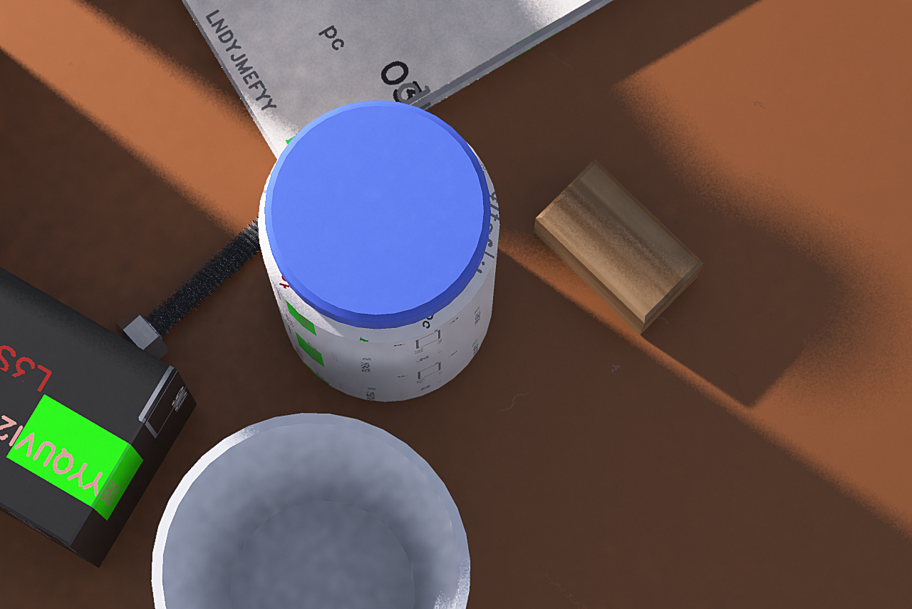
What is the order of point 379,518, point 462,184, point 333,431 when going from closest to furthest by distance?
point 462,184 → point 333,431 → point 379,518

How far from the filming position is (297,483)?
3.292 ft

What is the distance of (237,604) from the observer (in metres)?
1.021

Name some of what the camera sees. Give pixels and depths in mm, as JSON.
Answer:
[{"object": "block", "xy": [617, 247], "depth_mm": 1016}]

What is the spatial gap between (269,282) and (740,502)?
16.6 cm

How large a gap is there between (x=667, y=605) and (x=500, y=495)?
63 millimetres

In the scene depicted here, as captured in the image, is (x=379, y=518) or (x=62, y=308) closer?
(x=62, y=308)

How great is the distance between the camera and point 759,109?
3.450ft

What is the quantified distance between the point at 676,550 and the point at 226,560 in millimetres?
142

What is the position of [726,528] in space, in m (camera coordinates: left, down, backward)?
(-0.086, 0.071, -1.030)

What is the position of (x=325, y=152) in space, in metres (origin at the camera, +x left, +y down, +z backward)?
(0.036, -0.042, -0.893)

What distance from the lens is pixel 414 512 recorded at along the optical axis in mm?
981

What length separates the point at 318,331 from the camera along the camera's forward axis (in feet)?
3.001

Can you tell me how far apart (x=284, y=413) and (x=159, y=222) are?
0.243 feet

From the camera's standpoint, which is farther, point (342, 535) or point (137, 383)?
point (342, 535)

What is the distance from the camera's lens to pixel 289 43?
1034 mm

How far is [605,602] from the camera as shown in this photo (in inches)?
40.39

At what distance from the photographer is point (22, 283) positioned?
0.959 metres
